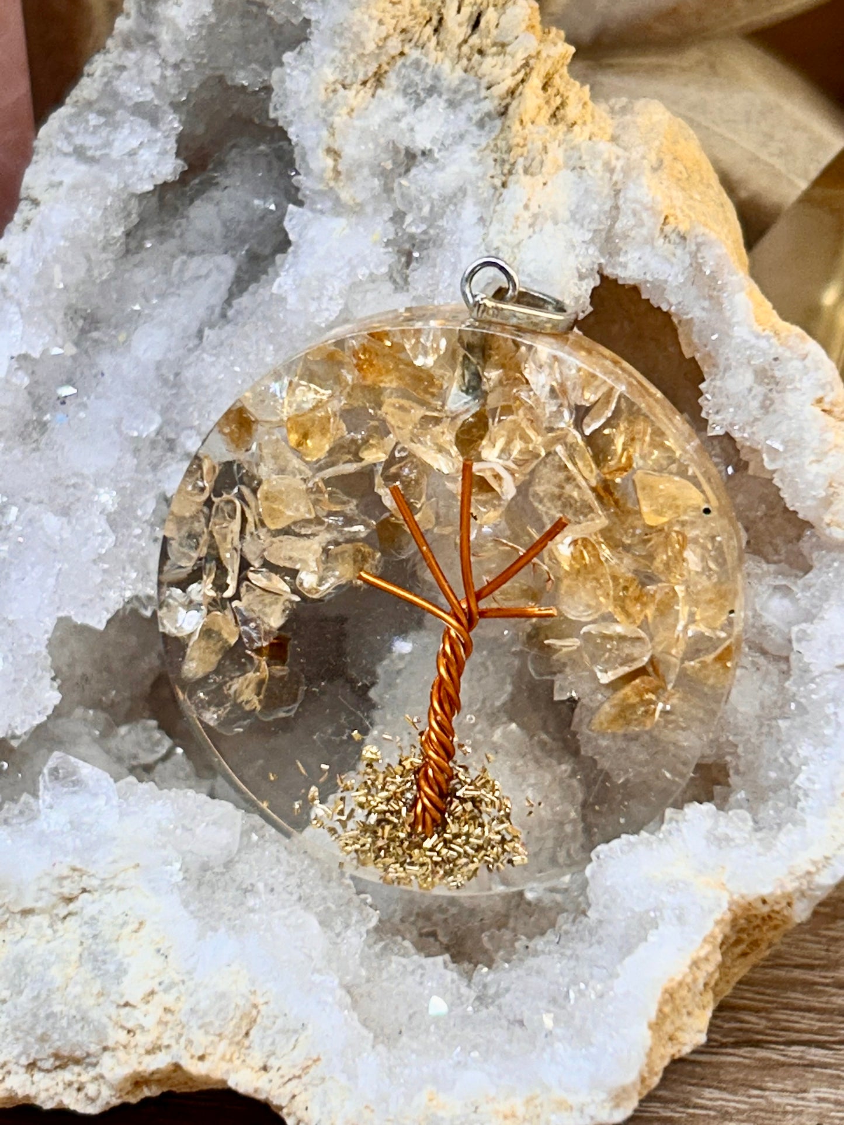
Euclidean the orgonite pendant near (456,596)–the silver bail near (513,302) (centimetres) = 2.4
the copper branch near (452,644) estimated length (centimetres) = 2.9
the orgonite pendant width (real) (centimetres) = 4.7
